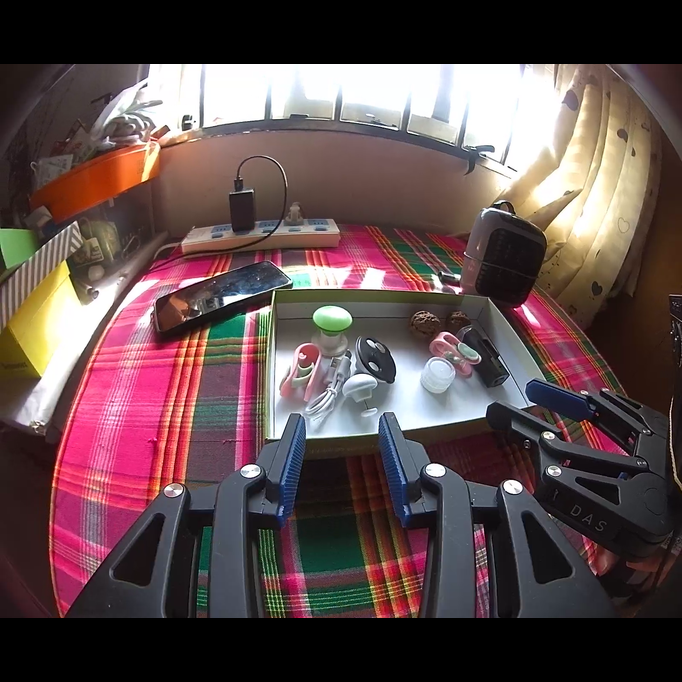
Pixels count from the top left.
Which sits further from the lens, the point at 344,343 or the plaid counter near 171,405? the point at 344,343
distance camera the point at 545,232 around 46.8cm
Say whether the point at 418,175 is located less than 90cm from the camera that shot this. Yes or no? yes
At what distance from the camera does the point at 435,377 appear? around 20.5cm
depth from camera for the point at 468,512 around 5.6cm
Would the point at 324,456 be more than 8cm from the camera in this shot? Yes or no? yes
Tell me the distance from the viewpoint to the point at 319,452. around 15.4cm
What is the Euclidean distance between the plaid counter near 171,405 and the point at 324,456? around 13.1cm
